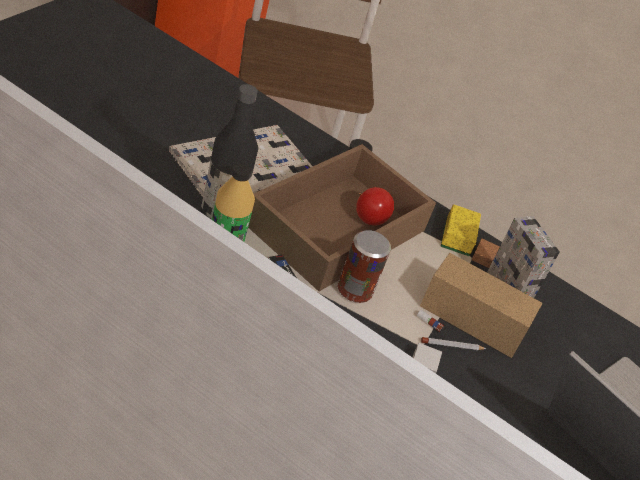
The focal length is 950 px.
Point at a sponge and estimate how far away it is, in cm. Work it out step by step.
Location: (461, 230)
Edges: (445, 225), (477, 235)
Size in pixels = sqrt((477 - 445)**2 + (235 - 225)**2) = 34 px
Real size ~ 6.5 cm
Distance from the camera = focal length * real size / size in pixels = 950 * 6.5 / 34 = 181.6 cm
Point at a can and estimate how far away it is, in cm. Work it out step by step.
Location: (364, 266)
Edges: (351, 301), (376, 232)
Size in pixels = sqrt((376 - 351)**2 + (301 - 232)**2) = 73 px
Real size ~ 13.1 cm
Distance from the camera = focal length * real size / size in pixels = 950 * 13.1 / 73 = 170.5 cm
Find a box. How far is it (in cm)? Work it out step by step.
Location: (480, 304)
Edges: (432, 278), (527, 330)
Size in pixels = sqrt((527 - 432)**2 + (330 - 278)**2) = 108 px
Real size ~ 18.3 cm
Distance from the camera = focal length * real size / size in pixels = 950 * 18.3 / 108 = 161.0 cm
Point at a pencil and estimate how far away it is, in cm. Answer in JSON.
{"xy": [451, 343], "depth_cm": 163.9}
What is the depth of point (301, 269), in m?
1.681
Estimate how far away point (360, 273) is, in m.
1.617
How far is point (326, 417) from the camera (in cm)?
112.2
